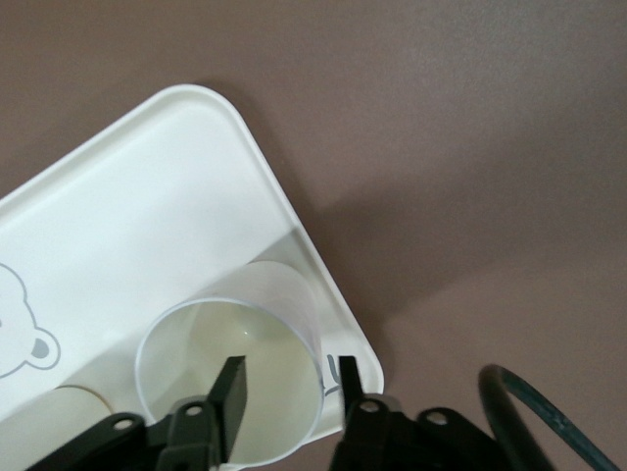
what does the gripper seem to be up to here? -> it looks like it's reaching to pick up or has just put down a white cup.
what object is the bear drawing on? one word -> tray
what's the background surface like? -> it's a plain, smooth brown surface, probably a tabletop.
depth from camera for point (194, 453)
A rough figure will do. -> 89 millimeters
Estimate depth: the white cup located at (278, 378). A rough figure will do. -> 192 millimeters
